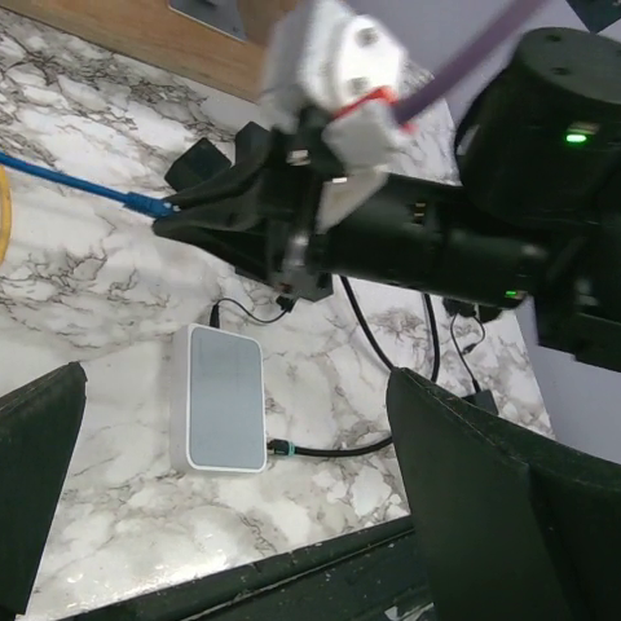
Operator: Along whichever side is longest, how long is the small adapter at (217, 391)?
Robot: 10.2 cm.
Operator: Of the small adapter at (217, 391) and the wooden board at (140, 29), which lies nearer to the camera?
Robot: The small adapter.
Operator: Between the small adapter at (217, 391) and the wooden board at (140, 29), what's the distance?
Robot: 33.2 cm.
